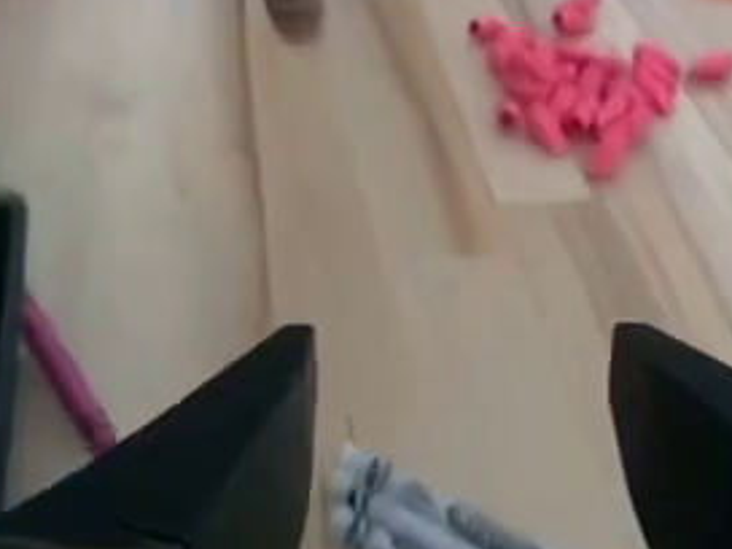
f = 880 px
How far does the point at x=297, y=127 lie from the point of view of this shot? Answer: 38.0 cm.
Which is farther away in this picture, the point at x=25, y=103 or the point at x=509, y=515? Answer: The point at x=25, y=103.
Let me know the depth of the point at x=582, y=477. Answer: 26.9 cm.
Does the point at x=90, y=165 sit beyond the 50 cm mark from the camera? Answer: No.
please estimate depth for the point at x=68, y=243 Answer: 32.7 cm.
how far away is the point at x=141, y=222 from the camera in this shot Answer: 33.6 cm.
